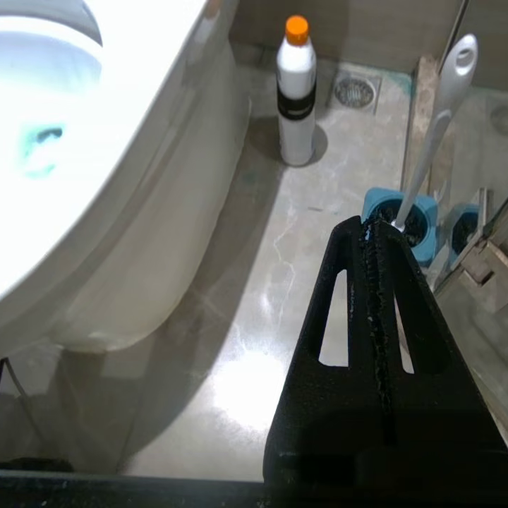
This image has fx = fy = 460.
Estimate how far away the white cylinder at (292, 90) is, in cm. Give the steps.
Real size ≈ 5.5 cm
Edges: (278, 90), (315, 90)
Apparent size = 315 − 278 = 37 px
Depth = focal length × real size ÷ apparent size = 460 × 5.5 ÷ 37 = 68.4 cm
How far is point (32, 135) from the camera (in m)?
0.56
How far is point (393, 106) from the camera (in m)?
0.93
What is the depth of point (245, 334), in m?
0.71
